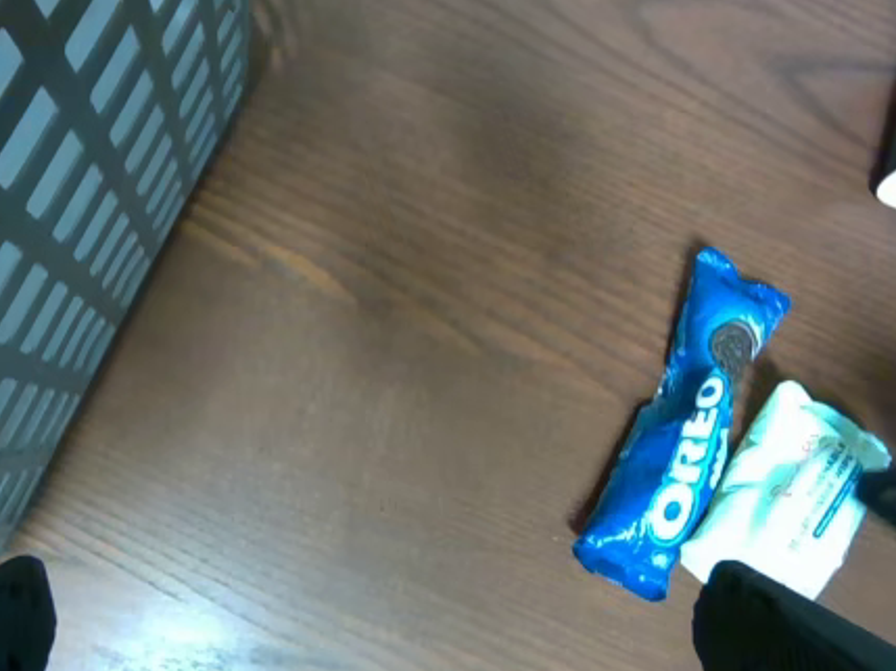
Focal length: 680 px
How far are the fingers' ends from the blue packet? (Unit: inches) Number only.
11.5
